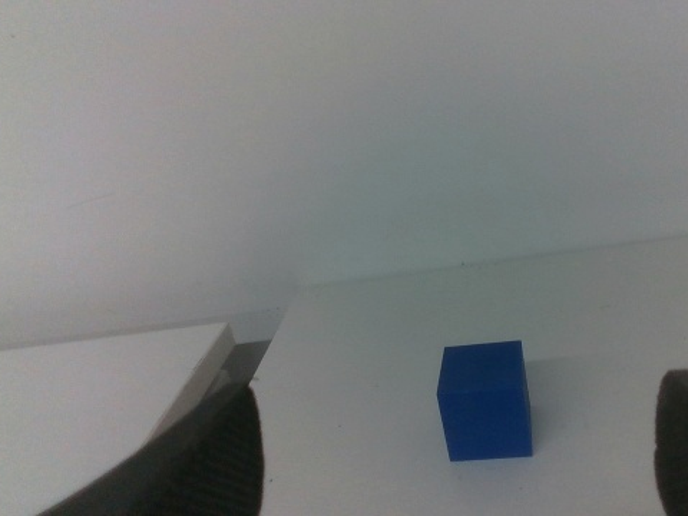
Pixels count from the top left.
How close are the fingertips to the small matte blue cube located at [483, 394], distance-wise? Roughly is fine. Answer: approx. 26 cm
